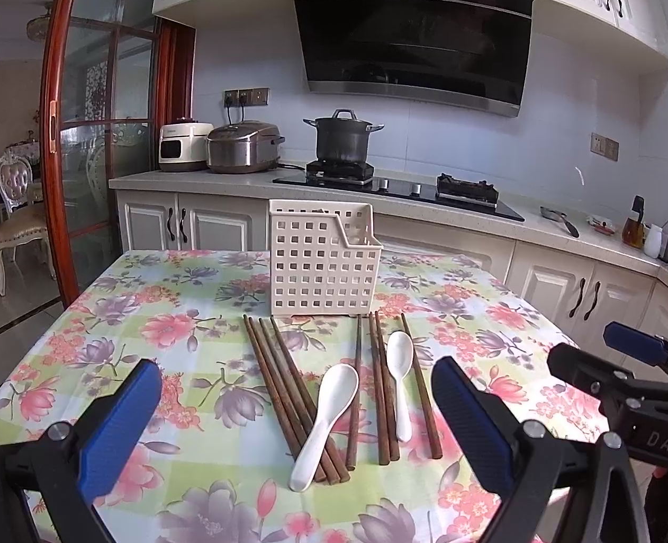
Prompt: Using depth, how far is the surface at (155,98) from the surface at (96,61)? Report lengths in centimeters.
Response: Estimated: 44.1 centimeters.

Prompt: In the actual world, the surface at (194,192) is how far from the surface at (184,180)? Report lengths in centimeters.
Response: It's about 9.0 centimeters.

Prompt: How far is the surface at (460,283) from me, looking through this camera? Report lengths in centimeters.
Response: About 62.4 centimeters from the camera.

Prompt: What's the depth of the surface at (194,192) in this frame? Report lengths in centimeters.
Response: Somewhere near 103.1 centimeters.

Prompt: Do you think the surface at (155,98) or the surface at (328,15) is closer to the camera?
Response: Should be the surface at (328,15).

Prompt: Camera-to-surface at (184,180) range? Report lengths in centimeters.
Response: The depth is 106.5 centimeters.

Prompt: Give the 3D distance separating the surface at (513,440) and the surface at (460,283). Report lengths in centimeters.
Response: The distance is about 59.2 centimeters.

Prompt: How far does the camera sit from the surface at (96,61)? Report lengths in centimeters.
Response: Close to 96.3 centimeters.

